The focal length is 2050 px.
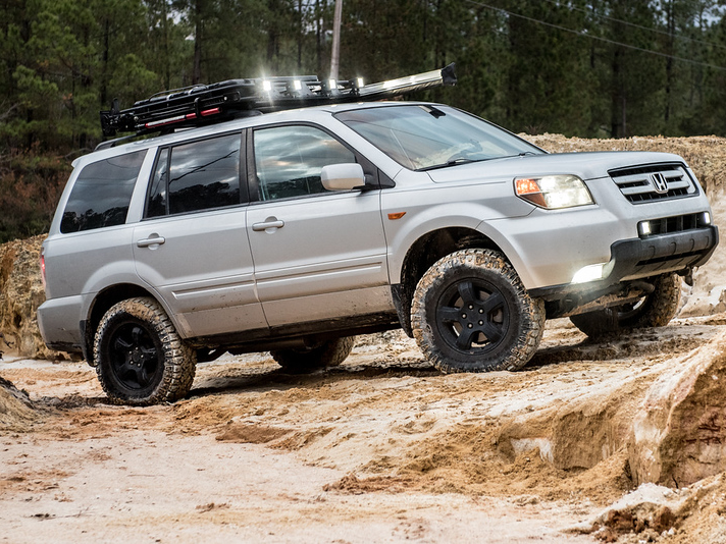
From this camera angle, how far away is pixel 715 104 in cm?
7825

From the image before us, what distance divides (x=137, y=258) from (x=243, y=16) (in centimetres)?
6105

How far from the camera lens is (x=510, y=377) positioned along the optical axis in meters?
13.2

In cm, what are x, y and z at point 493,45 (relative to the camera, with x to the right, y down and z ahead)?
(491, -857, 7735)

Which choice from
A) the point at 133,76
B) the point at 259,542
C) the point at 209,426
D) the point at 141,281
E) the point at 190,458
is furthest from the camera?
the point at 133,76

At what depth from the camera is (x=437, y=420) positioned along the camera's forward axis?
11.3 m

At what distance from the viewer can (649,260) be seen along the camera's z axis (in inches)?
539

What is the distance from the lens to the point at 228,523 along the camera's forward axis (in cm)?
814

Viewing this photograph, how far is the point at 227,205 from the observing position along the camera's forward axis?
52.3 ft

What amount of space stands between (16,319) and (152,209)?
67.2 feet

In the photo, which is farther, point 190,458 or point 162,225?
point 162,225

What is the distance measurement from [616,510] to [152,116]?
36.0ft

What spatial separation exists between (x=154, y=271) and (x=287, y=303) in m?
1.55

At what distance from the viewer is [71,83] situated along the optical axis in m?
68.9

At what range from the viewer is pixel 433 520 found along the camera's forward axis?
7831 millimetres

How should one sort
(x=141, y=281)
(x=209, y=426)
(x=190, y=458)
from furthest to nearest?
(x=141, y=281) → (x=209, y=426) → (x=190, y=458)

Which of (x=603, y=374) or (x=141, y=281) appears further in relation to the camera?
(x=141, y=281)

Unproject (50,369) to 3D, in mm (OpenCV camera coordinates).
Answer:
(-4906, 1529, 32179)

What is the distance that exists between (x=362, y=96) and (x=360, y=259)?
3397 millimetres

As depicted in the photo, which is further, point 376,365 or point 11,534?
point 376,365

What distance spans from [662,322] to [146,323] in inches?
165

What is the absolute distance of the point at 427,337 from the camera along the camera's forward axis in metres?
14.3

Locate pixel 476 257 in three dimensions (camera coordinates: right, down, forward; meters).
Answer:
(0.77, -0.10, 13.93)
